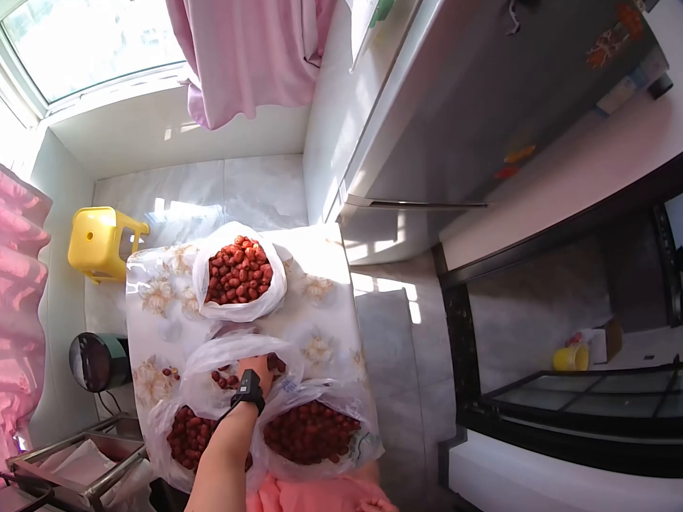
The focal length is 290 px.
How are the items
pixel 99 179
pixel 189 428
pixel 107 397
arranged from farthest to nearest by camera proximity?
pixel 99 179 > pixel 107 397 > pixel 189 428

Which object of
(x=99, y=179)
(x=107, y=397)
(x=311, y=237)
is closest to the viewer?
(x=311, y=237)

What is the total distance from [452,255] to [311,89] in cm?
92.5

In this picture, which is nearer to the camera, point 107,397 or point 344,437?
point 344,437

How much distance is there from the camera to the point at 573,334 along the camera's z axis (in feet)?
4.83

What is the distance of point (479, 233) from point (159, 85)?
53.74 inches

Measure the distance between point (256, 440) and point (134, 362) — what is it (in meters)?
0.37

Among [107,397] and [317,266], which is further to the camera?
[107,397]

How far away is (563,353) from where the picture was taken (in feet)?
4.46

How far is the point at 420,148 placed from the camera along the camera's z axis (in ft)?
3.96

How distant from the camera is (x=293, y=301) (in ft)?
2.27

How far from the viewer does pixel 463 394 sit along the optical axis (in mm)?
1248

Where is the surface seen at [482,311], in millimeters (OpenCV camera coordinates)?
(745, 287, 1381)

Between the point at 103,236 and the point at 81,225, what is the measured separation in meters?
0.13

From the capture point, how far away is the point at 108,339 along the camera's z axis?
2.633 ft

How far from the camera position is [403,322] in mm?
1281

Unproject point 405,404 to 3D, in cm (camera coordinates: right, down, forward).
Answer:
(30.2, 67.7, 118.8)

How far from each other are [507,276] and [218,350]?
1.53 metres

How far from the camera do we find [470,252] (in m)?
1.12

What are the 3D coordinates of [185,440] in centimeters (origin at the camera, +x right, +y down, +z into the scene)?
(-36.5, 44.3, 51.5)

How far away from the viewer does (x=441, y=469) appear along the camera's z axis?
1.10 meters

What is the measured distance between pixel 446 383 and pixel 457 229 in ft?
2.41

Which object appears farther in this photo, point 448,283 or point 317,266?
point 448,283
